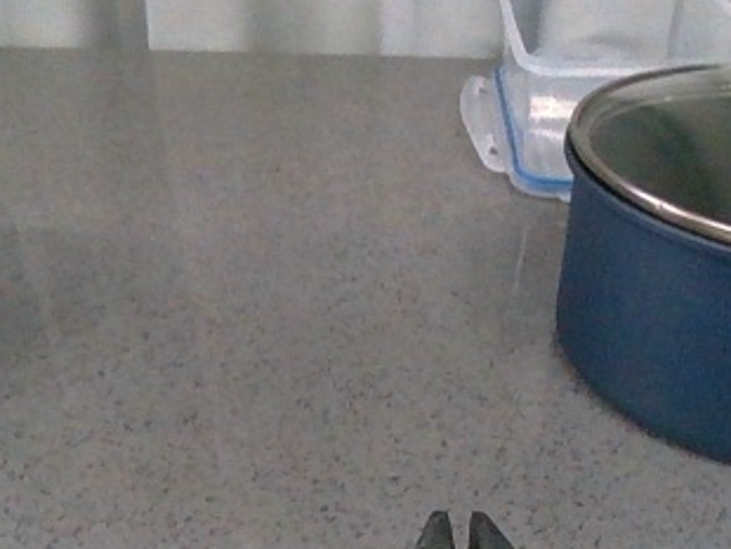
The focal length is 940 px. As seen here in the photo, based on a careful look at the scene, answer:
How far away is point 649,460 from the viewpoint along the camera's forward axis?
0.325 metres

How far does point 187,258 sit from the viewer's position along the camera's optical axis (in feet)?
1.480

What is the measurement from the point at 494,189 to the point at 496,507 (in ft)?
0.818

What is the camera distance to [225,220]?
48.7cm

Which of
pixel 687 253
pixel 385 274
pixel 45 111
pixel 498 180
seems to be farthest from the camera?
pixel 45 111

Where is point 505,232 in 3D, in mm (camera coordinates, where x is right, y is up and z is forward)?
(70, 21, 475)

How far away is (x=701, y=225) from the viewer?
0.286m

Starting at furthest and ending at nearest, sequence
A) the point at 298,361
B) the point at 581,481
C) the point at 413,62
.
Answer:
the point at 413,62
the point at 298,361
the point at 581,481

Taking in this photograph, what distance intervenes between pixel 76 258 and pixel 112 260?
0.058 feet

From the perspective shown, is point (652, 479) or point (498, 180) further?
point (498, 180)

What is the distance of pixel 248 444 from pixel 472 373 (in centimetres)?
9.4

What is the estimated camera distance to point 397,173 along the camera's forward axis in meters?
0.539

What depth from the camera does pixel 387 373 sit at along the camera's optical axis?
369mm

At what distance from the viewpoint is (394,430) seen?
340mm

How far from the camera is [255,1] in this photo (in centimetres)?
72.3

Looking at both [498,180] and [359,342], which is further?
[498,180]

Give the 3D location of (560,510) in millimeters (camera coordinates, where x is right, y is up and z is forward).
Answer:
(64, -77, 304)

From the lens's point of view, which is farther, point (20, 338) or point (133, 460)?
point (20, 338)

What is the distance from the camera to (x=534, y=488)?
0.313m

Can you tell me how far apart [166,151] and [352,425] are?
0.282 meters

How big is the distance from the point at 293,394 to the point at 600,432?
11.5 centimetres

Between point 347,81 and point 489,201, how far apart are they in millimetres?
211

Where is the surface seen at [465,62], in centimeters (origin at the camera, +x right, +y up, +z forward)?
(7.5, 15.8, 71.2)
